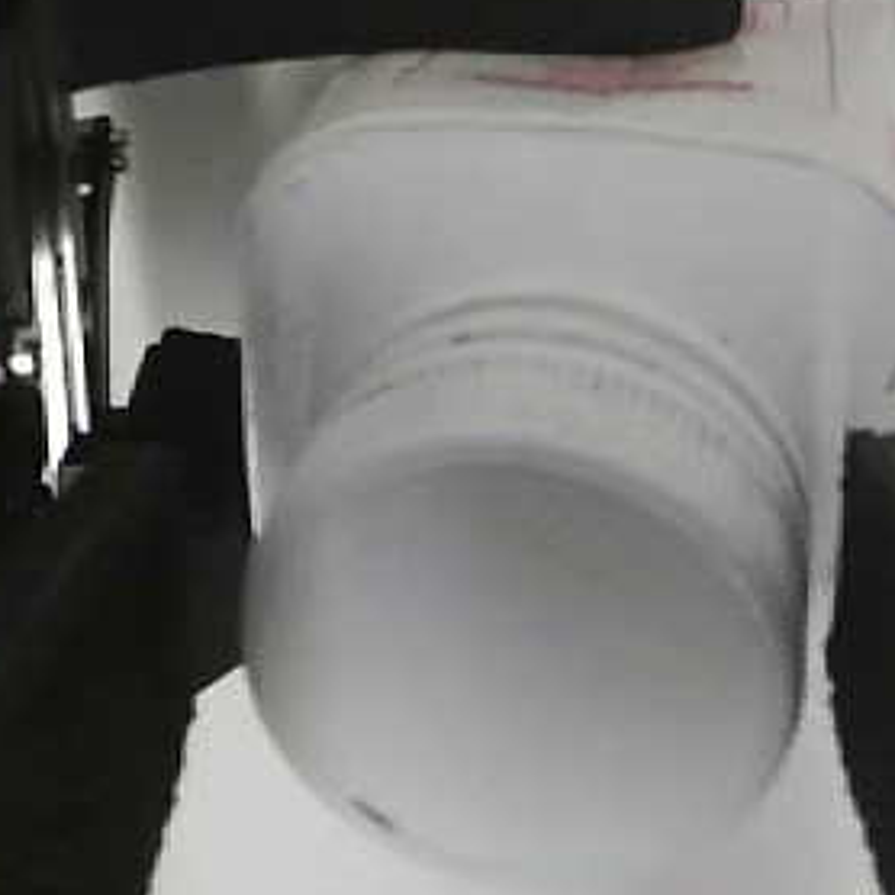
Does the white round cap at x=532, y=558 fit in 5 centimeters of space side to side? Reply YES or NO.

YES

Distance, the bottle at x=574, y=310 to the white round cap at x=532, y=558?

1.9 centimeters

